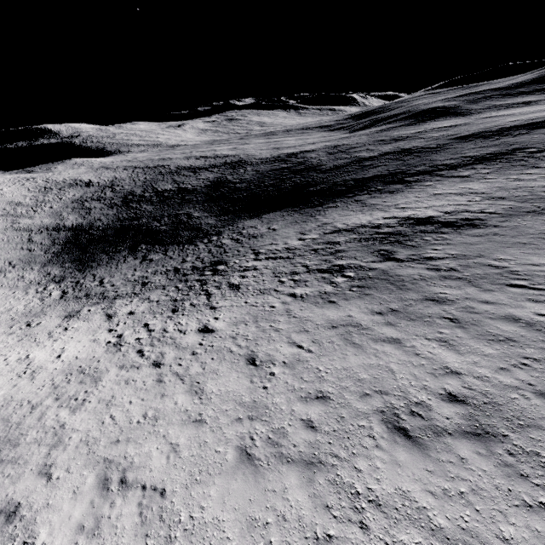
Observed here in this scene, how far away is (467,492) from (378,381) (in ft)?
11.5

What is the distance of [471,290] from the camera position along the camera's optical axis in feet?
40.9

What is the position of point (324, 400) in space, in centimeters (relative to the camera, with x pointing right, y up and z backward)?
(165, -410, -872)

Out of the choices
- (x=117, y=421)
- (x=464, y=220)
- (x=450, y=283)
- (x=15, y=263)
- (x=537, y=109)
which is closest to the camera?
(x=117, y=421)

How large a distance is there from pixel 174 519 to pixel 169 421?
11.0 feet

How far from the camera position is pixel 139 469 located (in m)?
7.83

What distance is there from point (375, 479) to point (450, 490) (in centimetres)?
150

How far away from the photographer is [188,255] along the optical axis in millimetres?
34875

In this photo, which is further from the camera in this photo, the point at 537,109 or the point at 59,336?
the point at 537,109

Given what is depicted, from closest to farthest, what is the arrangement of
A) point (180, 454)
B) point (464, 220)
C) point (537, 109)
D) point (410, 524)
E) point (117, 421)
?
1. point (410, 524)
2. point (180, 454)
3. point (117, 421)
4. point (464, 220)
5. point (537, 109)

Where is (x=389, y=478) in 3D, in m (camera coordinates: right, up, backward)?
(2.67, -4.69, -6.22)

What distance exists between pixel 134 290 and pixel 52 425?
1908 cm

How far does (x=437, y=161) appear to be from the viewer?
1511 inches

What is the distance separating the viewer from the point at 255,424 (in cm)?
846

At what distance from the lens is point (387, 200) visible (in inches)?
1200

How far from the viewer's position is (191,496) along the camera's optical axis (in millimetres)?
6789

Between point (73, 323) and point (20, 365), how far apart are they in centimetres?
662

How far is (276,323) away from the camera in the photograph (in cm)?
1416

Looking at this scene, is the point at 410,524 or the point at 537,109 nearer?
the point at 410,524

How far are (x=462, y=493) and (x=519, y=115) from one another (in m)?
71.6

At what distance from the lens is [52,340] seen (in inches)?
797

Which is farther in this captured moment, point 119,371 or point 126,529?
point 119,371

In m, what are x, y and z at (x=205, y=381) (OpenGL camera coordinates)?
(-2.70, -4.43, -11.02)
